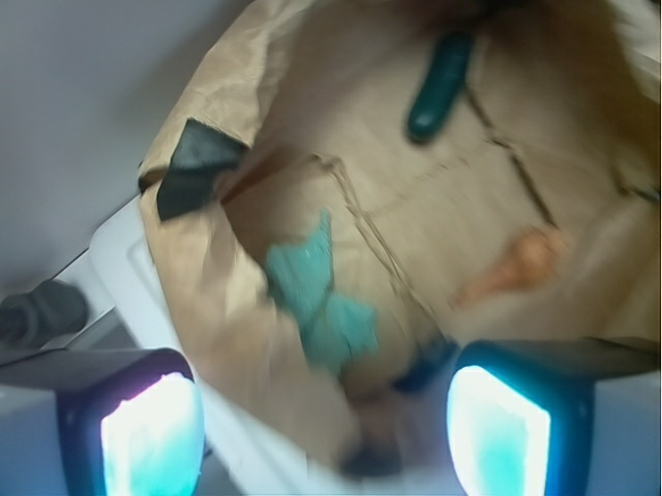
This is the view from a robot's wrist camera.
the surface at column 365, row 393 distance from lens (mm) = 209
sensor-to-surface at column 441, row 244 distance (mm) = 210
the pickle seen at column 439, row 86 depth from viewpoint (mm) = 195
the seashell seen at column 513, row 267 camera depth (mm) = 197
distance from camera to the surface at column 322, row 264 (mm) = 210
